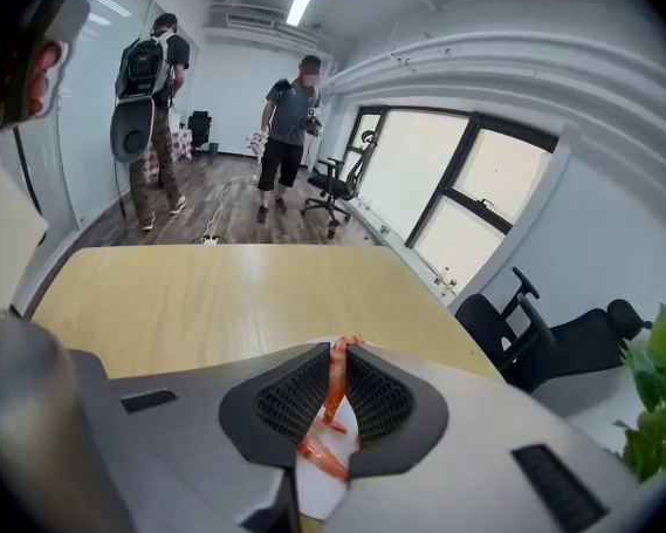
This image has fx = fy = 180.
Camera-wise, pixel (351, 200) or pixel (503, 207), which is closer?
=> pixel (503, 207)
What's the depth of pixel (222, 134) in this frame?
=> 3.07 m
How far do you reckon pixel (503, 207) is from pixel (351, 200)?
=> 2.19 m
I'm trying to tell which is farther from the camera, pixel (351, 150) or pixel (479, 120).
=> pixel (351, 150)
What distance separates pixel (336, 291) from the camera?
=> 0.25 m
